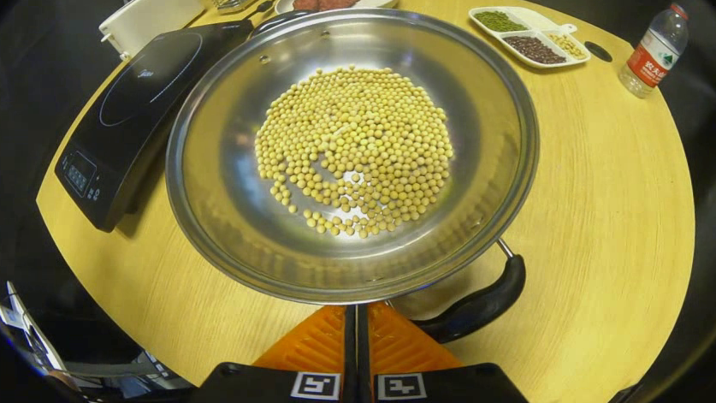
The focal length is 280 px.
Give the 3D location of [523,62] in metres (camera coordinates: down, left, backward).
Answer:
(-0.197, -0.213, -0.259)

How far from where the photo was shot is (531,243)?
0.630 ft

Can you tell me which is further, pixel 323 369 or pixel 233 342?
pixel 233 342

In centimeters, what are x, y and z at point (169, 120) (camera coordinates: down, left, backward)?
(-9.8, 20.9, -23.9)

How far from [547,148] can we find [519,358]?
0.722 feet

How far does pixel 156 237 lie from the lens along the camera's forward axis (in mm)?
236

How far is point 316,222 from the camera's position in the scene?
193mm

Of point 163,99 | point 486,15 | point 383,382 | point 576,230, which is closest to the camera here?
point 383,382

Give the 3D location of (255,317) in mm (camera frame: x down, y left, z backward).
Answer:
(111, 85, -200)

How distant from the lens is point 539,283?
0.179 meters

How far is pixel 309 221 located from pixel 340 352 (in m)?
0.118

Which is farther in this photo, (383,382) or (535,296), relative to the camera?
(535,296)

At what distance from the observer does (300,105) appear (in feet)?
0.736

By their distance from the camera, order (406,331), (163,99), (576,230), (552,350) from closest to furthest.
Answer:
(406,331)
(552,350)
(576,230)
(163,99)

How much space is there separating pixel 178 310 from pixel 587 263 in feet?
1.252

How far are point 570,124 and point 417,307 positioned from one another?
0.877ft

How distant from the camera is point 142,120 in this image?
232mm

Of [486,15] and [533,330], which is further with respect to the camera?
[486,15]

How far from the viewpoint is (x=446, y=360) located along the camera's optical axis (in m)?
0.084

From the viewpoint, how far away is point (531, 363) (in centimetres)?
15.3

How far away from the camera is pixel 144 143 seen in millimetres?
219

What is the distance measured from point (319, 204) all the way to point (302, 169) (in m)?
0.034

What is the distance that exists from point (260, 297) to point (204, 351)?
3.70 inches
